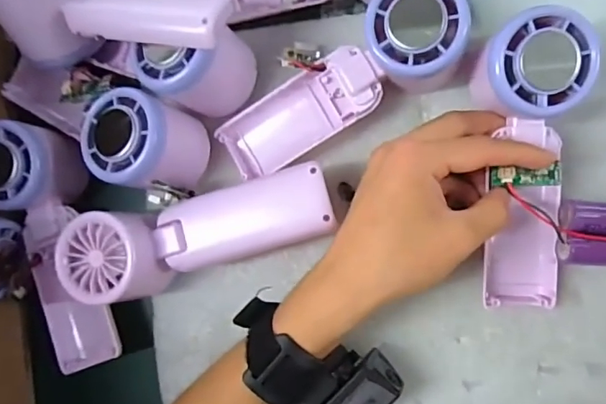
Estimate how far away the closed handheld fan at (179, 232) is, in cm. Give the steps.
Opposite edges: (55, 268), (332, 206)
True size: about 17.4 cm
Apparent size = sqrt((332 - 55)^2 + (268 - 206)^2) = 284 px
Focal length: about 500 px
Distance from the camera = focal length * true size / apparent size = 500 * 17.4 / 284 = 30.6 cm
